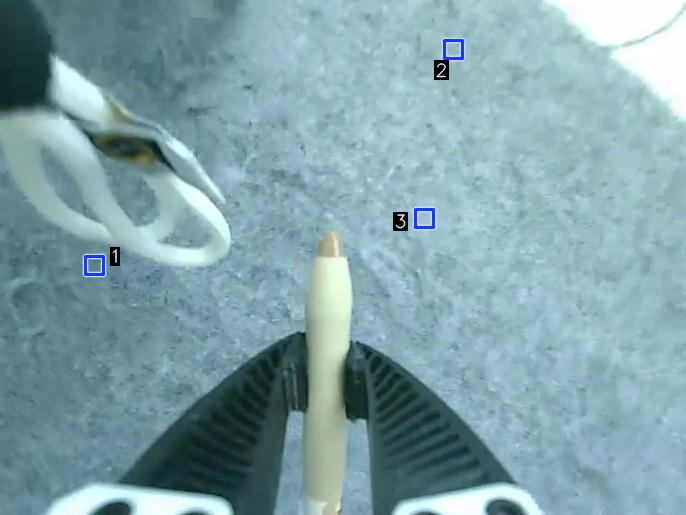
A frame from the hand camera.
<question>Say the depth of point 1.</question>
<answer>19.6 centimetres.</answer>
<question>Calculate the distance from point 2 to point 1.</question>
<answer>17.2 centimetres.</answer>
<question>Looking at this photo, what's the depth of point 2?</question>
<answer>20.3 centimetres.</answer>
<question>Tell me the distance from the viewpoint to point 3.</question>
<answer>20.6 centimetres.</answer>
